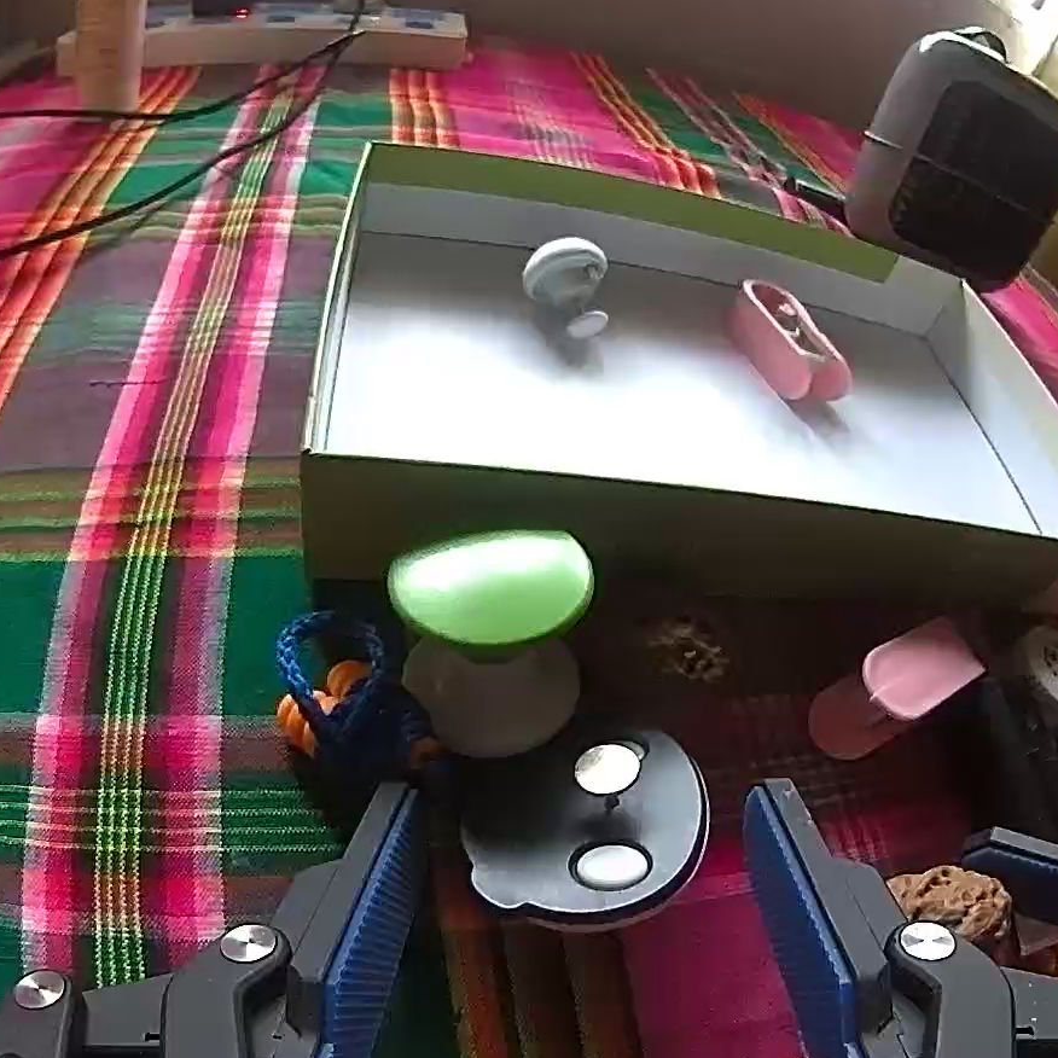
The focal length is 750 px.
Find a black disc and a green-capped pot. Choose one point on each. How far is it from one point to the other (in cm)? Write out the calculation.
Black disc: at (585, 831), depth ~ 11.2 cm
Green-capped pot: at (492, 632), depth ~ 11.2 cm
Difference in the image plane ~ 3.4 cm
Depth difference = 11.2 - 11.2 = 0.0 cm
Total distance = sqrt(difference in the image plane**2 + depth difference**2) = sqrt(3.4**2 + 0.0**2) = 3.4 cm
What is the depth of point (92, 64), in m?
0.217
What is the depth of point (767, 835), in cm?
10.5
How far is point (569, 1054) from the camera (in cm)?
10.9
